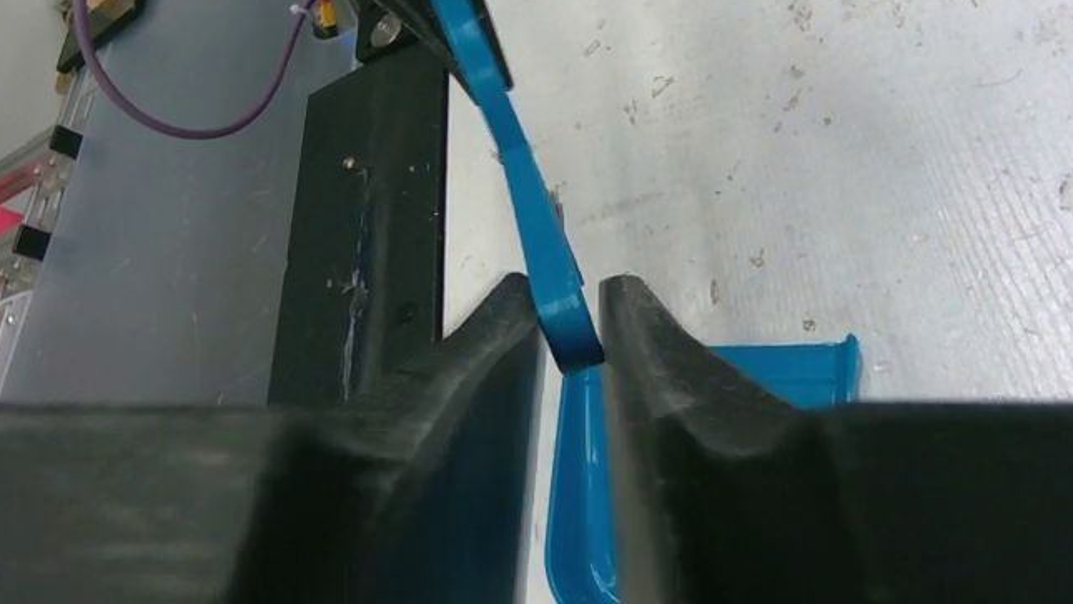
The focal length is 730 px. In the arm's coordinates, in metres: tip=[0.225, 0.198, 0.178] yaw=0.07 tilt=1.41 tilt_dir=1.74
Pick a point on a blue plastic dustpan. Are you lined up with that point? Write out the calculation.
Blue plastic dustpan: pixel (807, 371)
Where the gripper would land if it went straight down: (569, 291)
Gap right in the image ~ 0.008 m
Gap up in the image ~ 0.025 m (measured parallel to the ground, though from here the point appears below the landing spot)
Image right, in the arm's axes = (cos(yaw), sin(yaw)) = (cos(0.07), sin(0.07)) = (0.998, 0.070)
Image up, in the arm's axes = (-sin(yaw), cos(yaw)) = (-0.070, 0.998)
Move = gap right * image right + gap up * image up = 0.008 * (0.998, 0.070) + 0.025 * (-0.070, 0.998) = (0.006, 0.026) m
Target = tip + move = (0.225, 0.198) + (0.006, 0.026) = (0.231, 0.224) m
Length of the move = sqrt(0.006**2 + 0.026**2) = 0.027 m
Lined up (within 0.02 m)? 0.027 >= 0.02, so no
